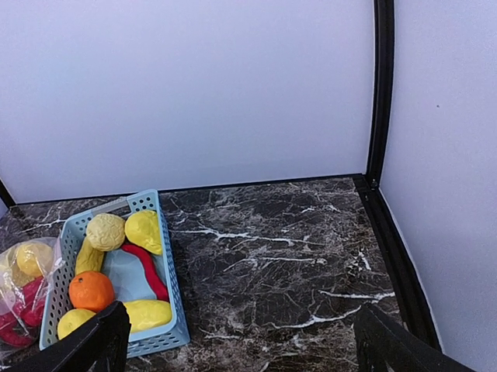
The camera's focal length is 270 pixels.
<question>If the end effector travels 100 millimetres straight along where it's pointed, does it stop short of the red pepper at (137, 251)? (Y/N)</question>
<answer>Y.</answer>
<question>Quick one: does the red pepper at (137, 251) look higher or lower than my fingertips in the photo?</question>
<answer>In the photo, the red pepper at (137, 251) appears higher than the fingertips.</answer>
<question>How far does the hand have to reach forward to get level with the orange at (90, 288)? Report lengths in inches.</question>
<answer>That'd be 6.9 inches.</answer>
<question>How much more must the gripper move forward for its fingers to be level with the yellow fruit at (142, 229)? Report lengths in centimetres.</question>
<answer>Roughly 30.3 centimetres ahead of the tips.</answer>
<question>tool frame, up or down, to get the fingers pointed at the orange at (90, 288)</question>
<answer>For pointing at the orange at (90, 288), the required vertical shift in the end effector's frame is down.</answer>
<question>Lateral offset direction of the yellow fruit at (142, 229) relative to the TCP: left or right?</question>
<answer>Going by the photo, left.</answer>
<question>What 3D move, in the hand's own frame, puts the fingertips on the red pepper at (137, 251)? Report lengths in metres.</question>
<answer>The gripper should go 0.191 metres left, 0.214 metres down and 0.292 metres forward.</answer>
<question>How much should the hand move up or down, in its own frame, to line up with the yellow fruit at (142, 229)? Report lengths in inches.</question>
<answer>Move 6.7 inches down.</answer>
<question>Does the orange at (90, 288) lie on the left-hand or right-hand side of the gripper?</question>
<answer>Should be left.</answer>
